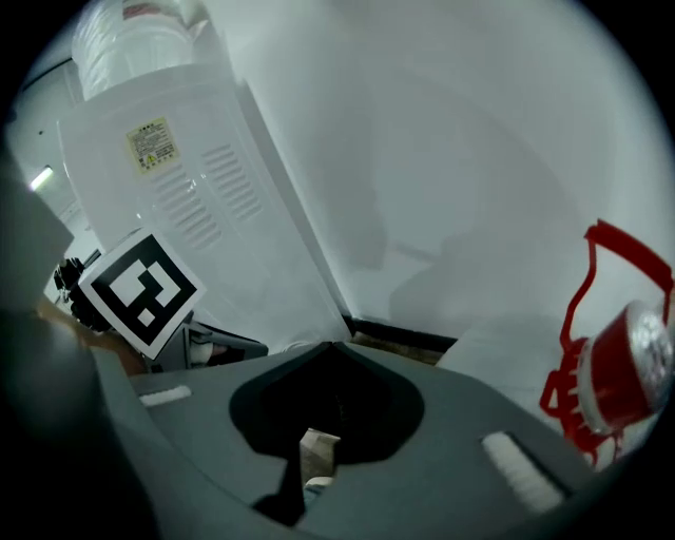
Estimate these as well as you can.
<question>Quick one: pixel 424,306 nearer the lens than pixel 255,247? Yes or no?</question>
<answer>No</answer>
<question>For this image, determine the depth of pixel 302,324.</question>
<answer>383 mm</answer>
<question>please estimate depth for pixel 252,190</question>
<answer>226 mm</answer>
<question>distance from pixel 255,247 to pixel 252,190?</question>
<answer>95 mm</answer>
